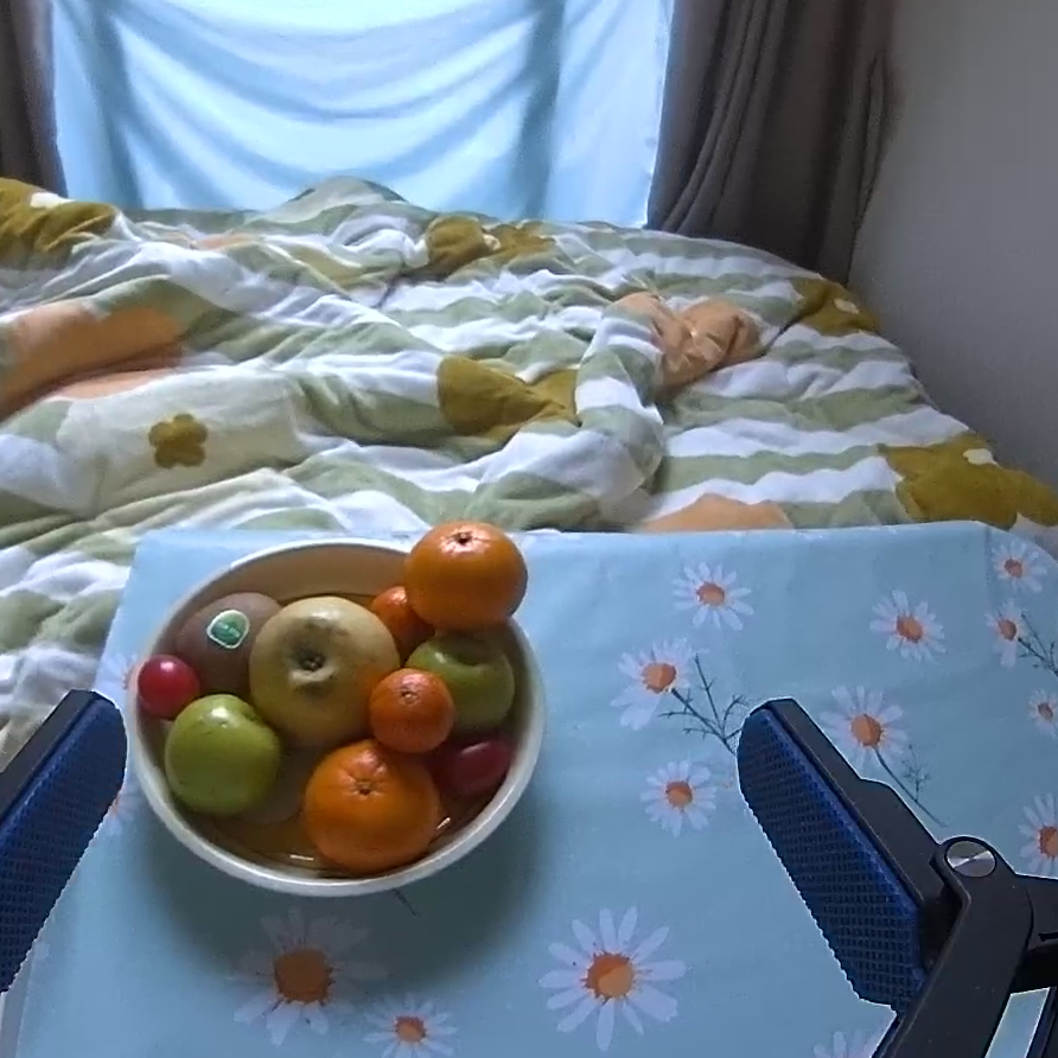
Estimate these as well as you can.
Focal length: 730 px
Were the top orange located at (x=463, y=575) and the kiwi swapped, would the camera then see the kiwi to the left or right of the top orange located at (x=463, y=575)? right
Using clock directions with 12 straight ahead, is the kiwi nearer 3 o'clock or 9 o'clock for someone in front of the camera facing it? 3 o'clock
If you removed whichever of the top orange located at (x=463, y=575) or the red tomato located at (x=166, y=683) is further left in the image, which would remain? the top orange
